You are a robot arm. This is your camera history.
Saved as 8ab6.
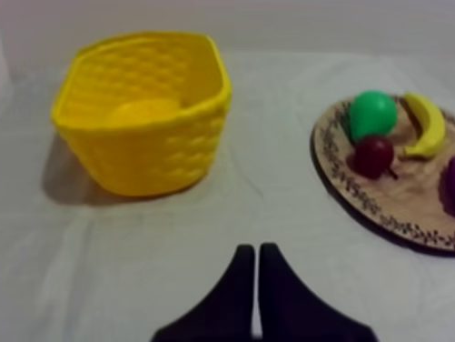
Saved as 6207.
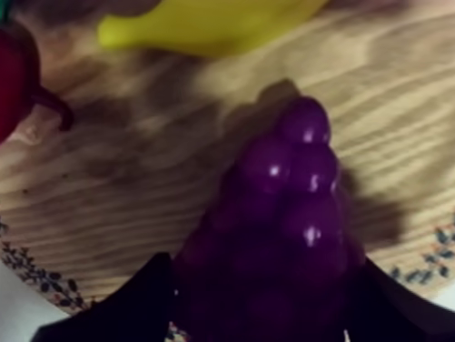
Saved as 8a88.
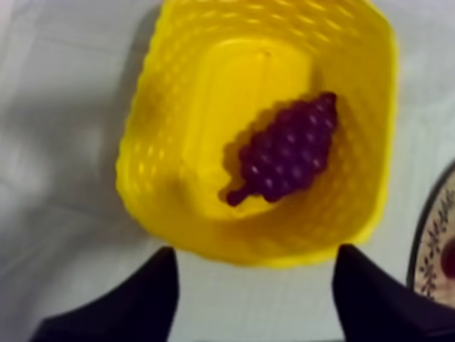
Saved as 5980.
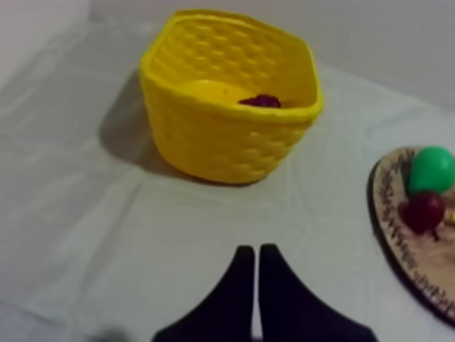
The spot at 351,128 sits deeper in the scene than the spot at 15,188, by 184 millimeters.
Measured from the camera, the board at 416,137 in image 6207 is 137 millimeters away.
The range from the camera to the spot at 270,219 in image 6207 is 103 millimeters.
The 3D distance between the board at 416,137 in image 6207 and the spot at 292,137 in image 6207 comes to 70 millimeters.
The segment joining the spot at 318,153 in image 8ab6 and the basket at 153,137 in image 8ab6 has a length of 213 millimeters.
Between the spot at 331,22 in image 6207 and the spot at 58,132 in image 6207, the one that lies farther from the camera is the spot at 58,132 in image 6207.
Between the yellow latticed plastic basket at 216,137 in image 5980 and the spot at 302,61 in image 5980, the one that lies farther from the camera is the spot at 302,61 in image 5980.
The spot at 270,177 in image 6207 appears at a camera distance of 104 millimeters.
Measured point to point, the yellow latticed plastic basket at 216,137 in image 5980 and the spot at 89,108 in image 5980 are 223 millimeters apart.
